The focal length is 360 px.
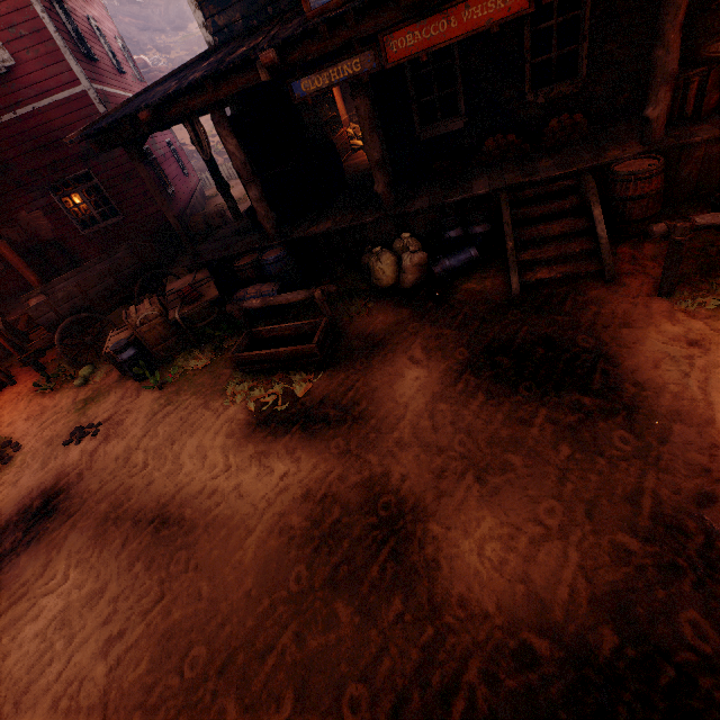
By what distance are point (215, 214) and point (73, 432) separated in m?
8.88

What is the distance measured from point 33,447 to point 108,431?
1.64 metres

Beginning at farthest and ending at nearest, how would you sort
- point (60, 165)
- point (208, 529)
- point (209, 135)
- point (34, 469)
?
1. point (209, 135)
2. point (60, 165)
3. point (34, 469)
4. point (208, 529)

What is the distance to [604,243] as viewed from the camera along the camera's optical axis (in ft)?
15.9

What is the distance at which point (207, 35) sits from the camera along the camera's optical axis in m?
6.86

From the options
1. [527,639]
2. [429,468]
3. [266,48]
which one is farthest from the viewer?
[266,48]

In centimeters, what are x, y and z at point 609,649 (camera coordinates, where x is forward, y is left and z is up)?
(225, -155, -181)

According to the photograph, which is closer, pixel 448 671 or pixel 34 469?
pixel 448 671

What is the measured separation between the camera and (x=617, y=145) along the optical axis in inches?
220

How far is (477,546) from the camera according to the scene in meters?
2.92

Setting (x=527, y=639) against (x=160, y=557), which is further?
(x=160, y=557)

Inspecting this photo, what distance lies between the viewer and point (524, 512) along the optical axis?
301cm

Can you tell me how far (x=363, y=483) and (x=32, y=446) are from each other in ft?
20.8

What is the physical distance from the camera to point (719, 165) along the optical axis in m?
5.17

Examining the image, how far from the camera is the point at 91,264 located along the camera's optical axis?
28.7 ft

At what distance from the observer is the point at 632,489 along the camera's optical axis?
2.88 meters

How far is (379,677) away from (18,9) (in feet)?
49.5

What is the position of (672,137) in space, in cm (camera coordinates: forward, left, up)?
(518, -450, 320)

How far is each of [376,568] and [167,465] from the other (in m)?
3.28

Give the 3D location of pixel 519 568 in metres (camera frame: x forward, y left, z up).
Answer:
(2.72, -1.20, -1.58)

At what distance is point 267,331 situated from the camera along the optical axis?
5.81m

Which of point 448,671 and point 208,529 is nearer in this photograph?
point 448,671

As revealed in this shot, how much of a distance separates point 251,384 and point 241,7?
6.83m
